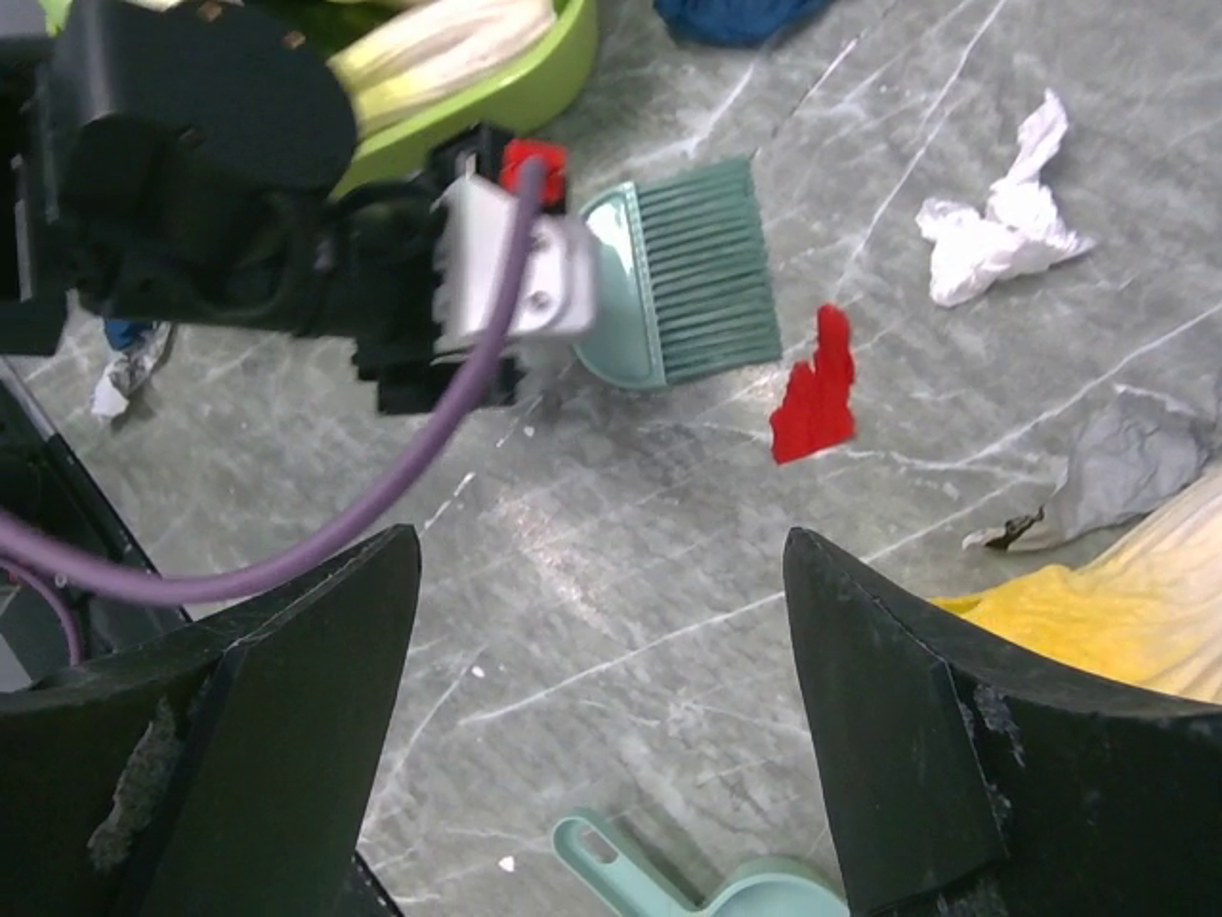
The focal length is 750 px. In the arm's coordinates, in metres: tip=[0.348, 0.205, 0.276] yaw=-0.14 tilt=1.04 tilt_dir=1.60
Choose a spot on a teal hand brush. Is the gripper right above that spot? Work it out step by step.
Teal hand brush: at (684, 285)
Where the gripper would land: (759, 556)
Offset right in the image ≈ -0.037 m
Offset up in the image ≈ 0.149 m
Image right, in the arm's axes = (cos(yaw), sin(yaw)) = (cos(-0.14), sin(-0.14)) = (0.990, -0.140)
Image up, in the arm's axes = (-sin(yaw), cos(yaw)) = (0.140, 0.990)
Move = offset right × image right + offset up × image up = -0.037 × (0.990, -0.140) + 0.149 × (0.140, 0.990) = (-0.016, 0.153) m
Target = tip + move = (0.348, 0.205) + (-0.016, 0.153) = (0.332, 0.358) m
Length of the move = √((-0.016)² + 0.153²) = 0.154 m
Lined up (within 0.02 m)? 0.154 ≥ 0.02, so no
